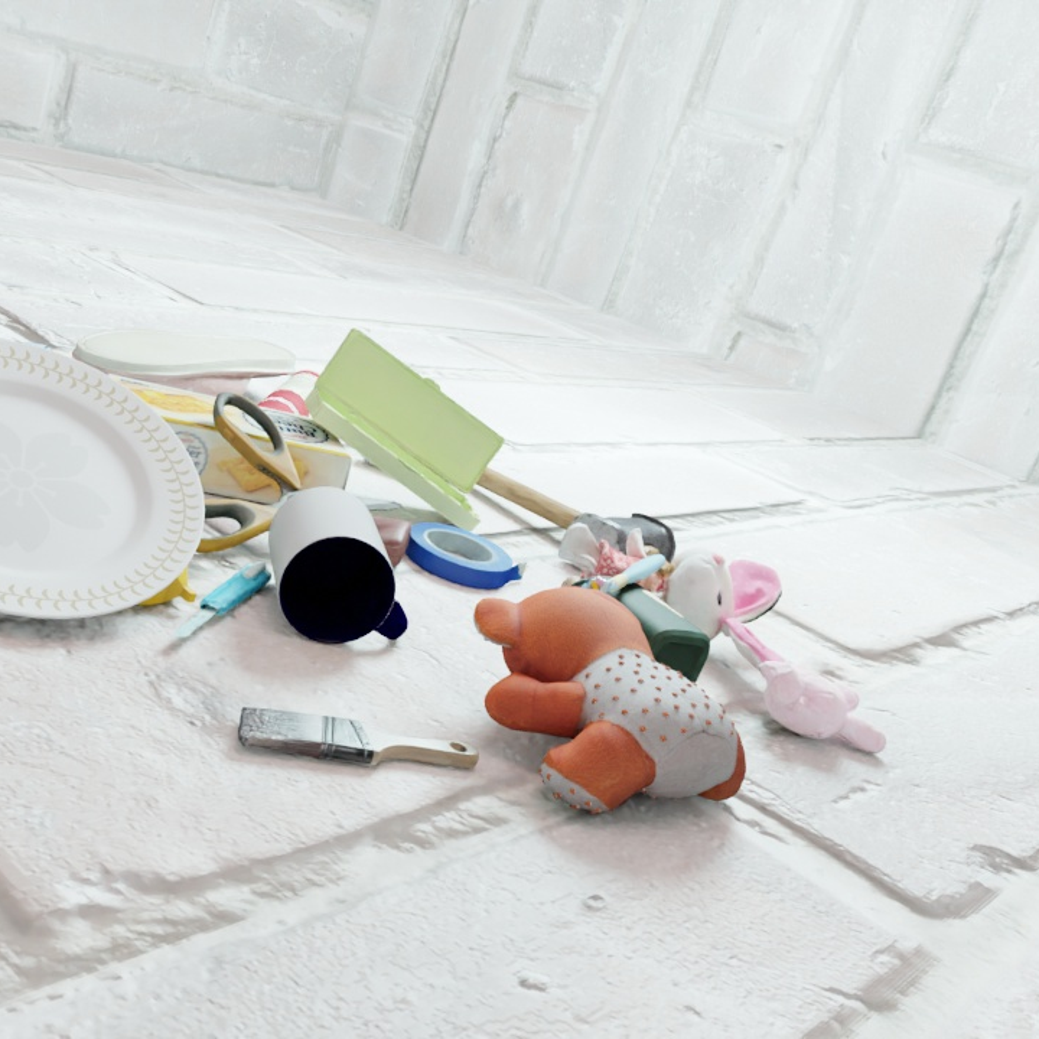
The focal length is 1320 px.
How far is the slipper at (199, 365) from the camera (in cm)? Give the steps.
Edge pixels: (73, 350), (295, 370)
True span across the line of sight ≈ 22.9 cm
Apparent span = √((295 - 73)² + (370 - 350)²) = 223 px
Depth = focal length · true span / apparent span = 1320 · 22.9 / 223 = 135.6 cm
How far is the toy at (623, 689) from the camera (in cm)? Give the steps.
Edge pixels: (488, 597), (683, 797)
True span across the line of sight ≈ 17.6 cm
Apparent span = √((683 - 488)² + (797 - 597)²) = 279 px
Depth = focal length · true span / apparent span = 1320 · 17.6 / 279 = 83.3 cm
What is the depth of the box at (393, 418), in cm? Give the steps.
Edge pixels: (310, 393), (478, 517)
True span across the line of sight ≈ 19.0 cm
Apparent span = √((478 - 310)² + (517 - 393)²) = 209 px
Depth = focal length · true span / apparent span = 1320 · 19.0 / 209 = 120.0 cm
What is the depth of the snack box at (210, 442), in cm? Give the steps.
Edge pixels: (119, 378), (346, 485)
True span across the line of sight ≈ 21.6 cm
Apparent span = √((346 - 119)² + (485 - 378)²) = 251 px
Depth = focal length · true span / apparent span = 1320 · 21.6 / 251 = 113.6 cm
